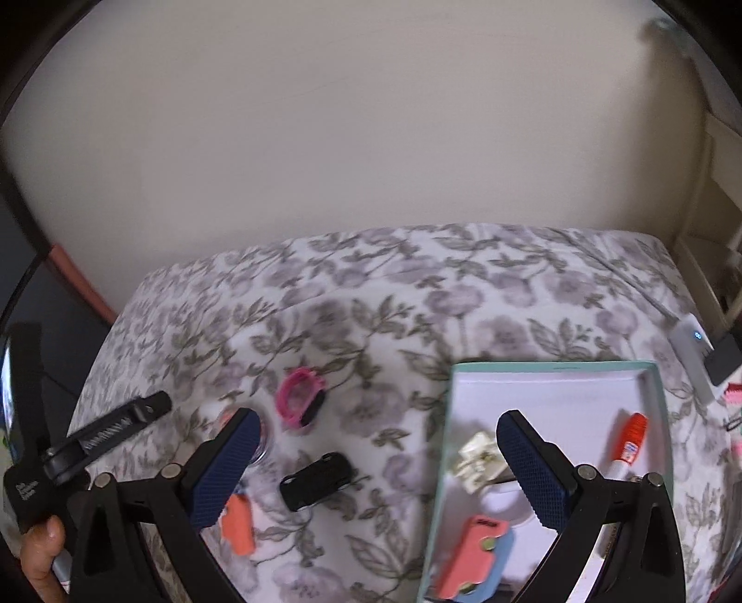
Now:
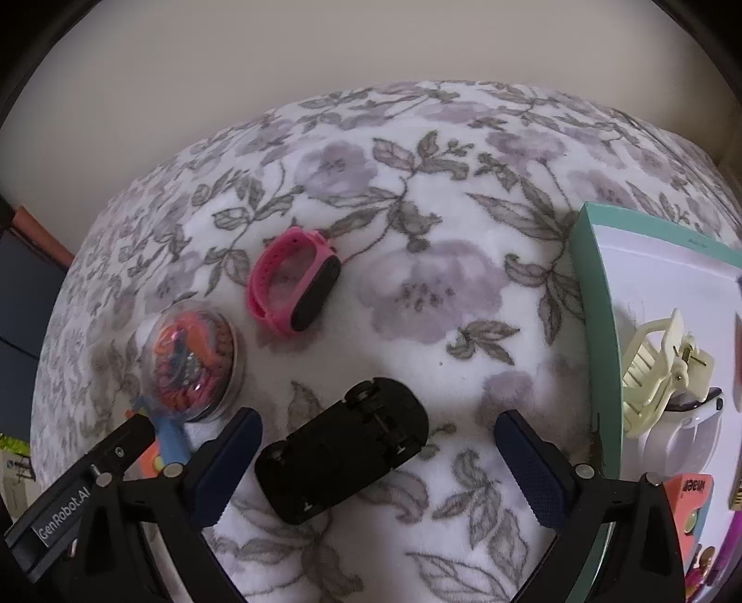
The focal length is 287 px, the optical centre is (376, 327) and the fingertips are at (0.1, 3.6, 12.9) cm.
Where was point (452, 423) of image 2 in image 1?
[370, 475]
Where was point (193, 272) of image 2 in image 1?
[240, 377]
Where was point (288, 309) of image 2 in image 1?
[298, 415]
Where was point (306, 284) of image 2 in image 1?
[308, 404]
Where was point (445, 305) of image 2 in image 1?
[375, 419]
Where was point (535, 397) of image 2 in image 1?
[413, 467]
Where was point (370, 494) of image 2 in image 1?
[330, 504]
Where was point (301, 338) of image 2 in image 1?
[304, 429]
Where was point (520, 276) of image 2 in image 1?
[418, 404]
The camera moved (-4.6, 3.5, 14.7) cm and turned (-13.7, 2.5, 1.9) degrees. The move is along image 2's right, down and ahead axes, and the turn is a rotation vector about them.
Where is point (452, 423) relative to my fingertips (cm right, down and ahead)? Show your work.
Same point in image 1: (370, 475)
Lens distortion: small
Corrected for the turn = (370, 475) rotated by (13.7, -2.5, -1.9) degrees = (362, 397)
Parallax in x = 362 − 452 = -90 px
Pixels from centre = 362 − 376 = -14 px
Depth = (focal length × move right − pixels from centre × move ahead) / parallax = (287 × (-4.6) − (-14) × 14.7) / (-90) = (-1320.2 − (-205.8)) / (-90) = -1114.4 / (-90) = 12.4 cm
Right of the camera ≈ 3.5 cm
Down from the camera ≈ 4.4 cm
Offset = (right, down, depth) − fingertips = (3.5, 4.4, 12.4) − (0.1, 3.6, 12.9) = (3.4, 0.8, -0.5) cm
Between the fingers? maybe
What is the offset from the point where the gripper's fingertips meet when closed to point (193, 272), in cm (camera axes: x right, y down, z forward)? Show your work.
Same point in image 1: (240, 377)
Lens distortion: too large to triangulate
Depth by eye ≈ 19.3 cm
Right of the camera ≈ -14.7 cm
Down from the camera ≈ -4.4 cm
Offset = (right, down, depth) − fingertips = (-14.7, -4.4, 19.3) − (0.1, 3.6, 12.9) = (-14.8, -8.0, 6.4) cm
Between the fingers? no
